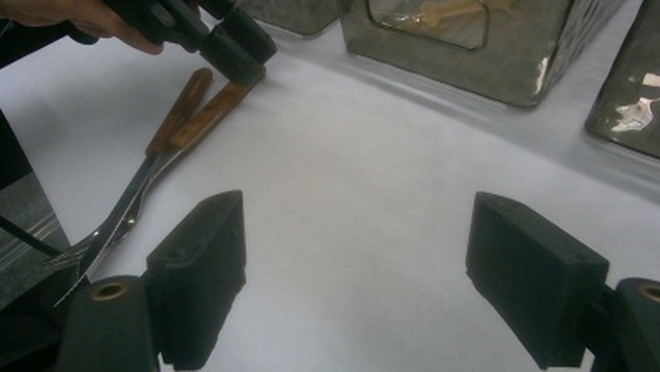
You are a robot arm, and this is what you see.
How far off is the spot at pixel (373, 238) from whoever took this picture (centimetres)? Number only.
18.5
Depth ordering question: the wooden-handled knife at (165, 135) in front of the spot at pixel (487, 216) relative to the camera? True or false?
false
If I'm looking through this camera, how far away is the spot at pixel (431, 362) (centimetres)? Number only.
14.5
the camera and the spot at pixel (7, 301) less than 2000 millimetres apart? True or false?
true
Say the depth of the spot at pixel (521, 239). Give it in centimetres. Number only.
7.8
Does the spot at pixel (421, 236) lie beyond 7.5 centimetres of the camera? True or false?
true
